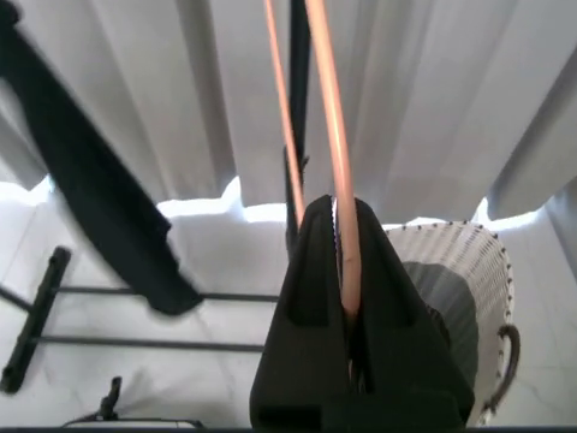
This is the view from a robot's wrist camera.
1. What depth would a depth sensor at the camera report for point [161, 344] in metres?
1.069
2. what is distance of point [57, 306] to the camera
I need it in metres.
1.118
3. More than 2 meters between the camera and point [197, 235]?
Nope
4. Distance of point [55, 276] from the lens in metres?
1.145
